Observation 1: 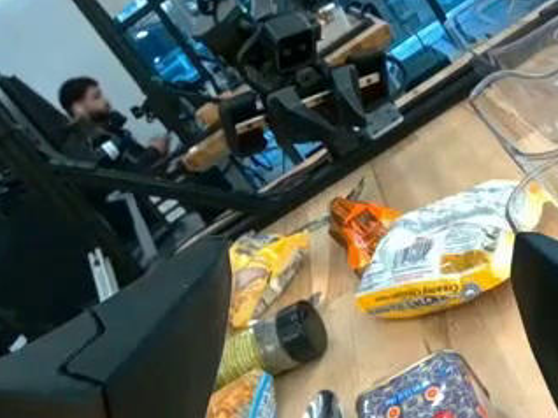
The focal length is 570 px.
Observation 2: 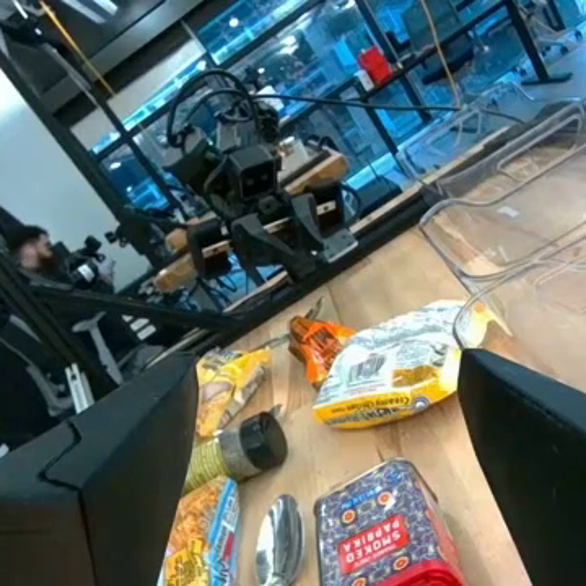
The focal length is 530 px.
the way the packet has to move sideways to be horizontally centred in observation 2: left.
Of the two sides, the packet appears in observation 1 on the right.
